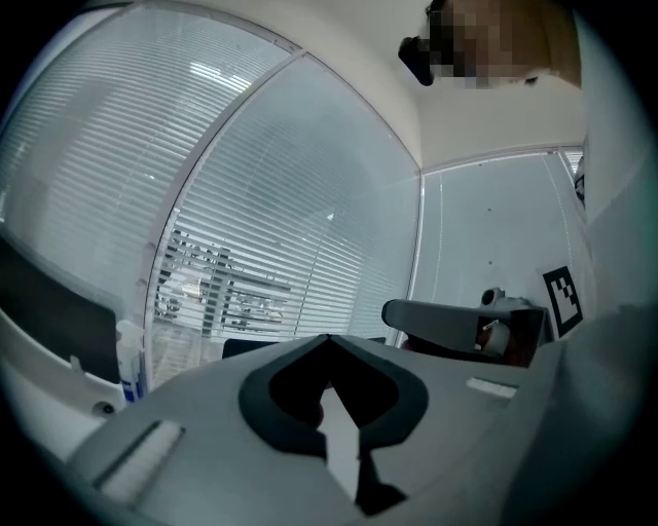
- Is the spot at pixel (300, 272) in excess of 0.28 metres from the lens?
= yes
